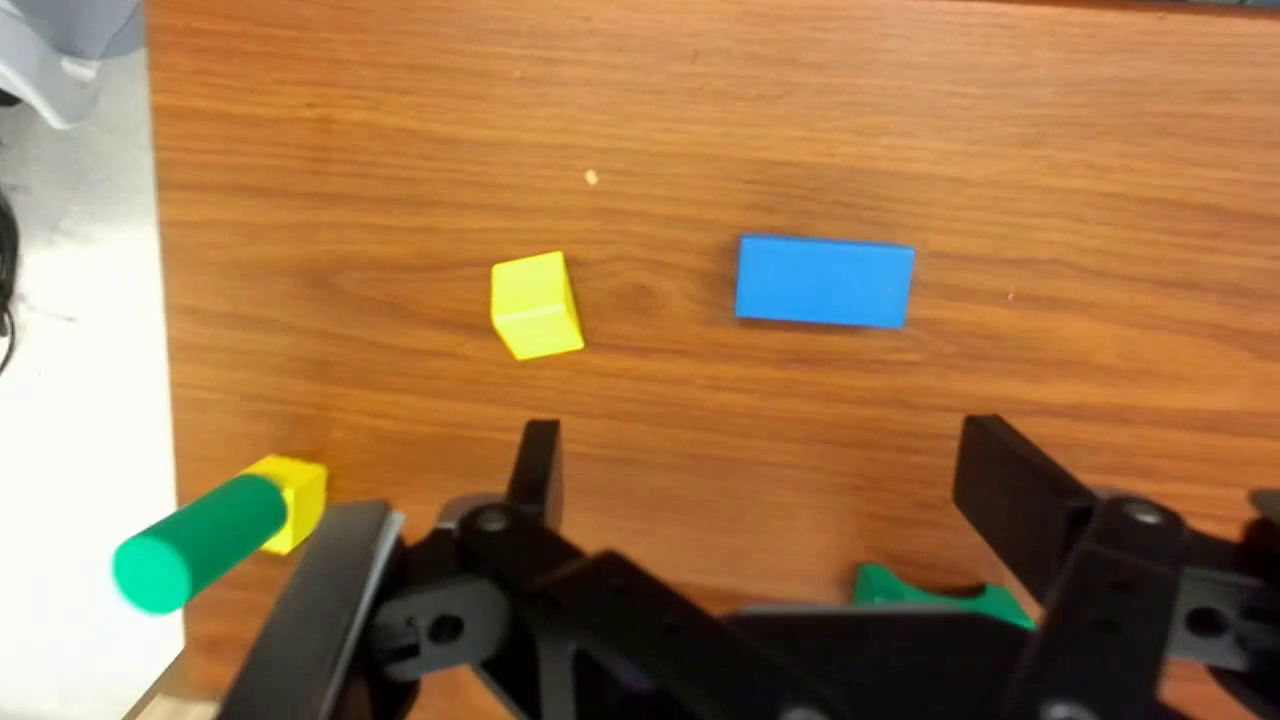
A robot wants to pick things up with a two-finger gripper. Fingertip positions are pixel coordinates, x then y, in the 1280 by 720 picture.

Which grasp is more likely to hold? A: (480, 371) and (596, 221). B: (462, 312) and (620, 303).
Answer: B

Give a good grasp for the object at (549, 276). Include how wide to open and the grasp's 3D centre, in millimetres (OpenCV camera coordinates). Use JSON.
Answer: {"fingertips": [[480, 321], [600, 293]], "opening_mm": 53, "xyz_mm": [-43, -23, 306]}

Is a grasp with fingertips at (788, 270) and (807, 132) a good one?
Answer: No

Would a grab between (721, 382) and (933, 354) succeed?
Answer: No

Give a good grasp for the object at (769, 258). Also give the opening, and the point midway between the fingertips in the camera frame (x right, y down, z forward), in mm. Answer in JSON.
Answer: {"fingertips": [[811, 344], [825, 211]], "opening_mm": 53, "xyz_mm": [69, -33, 289]}

